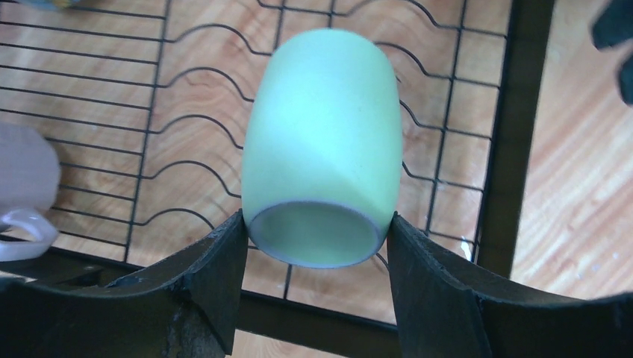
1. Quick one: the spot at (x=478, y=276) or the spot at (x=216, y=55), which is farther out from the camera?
The spot at (x=216, y=55)
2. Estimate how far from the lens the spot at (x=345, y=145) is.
11.5 centimetres
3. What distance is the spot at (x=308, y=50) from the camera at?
13.4 centimetres
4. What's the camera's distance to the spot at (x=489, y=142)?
23.8 centimetres
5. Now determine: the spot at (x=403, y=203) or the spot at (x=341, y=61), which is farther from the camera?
The spot at (x=403, y=203)
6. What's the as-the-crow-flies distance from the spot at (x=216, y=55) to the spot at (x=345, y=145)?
19.7 centimetres
